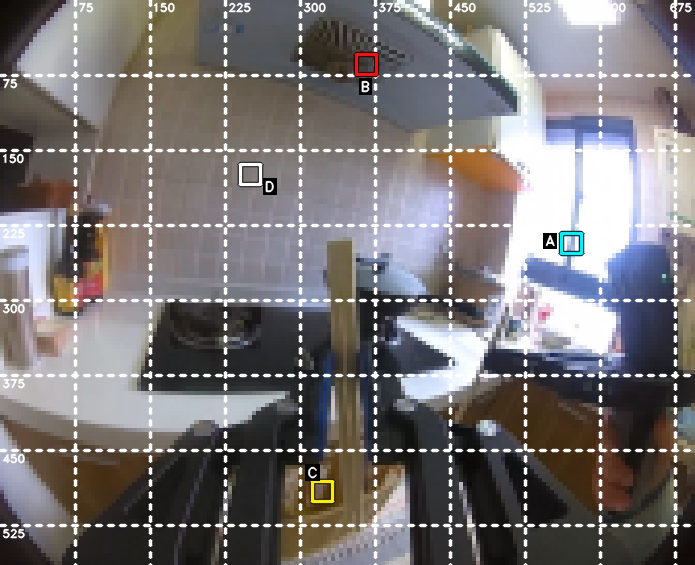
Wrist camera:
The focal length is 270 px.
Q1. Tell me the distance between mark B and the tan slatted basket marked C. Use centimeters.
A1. 96

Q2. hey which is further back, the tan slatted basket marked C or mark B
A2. mark B

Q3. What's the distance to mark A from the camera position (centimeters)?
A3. 113

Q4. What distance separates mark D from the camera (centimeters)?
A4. 75

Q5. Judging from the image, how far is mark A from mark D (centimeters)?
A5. 166

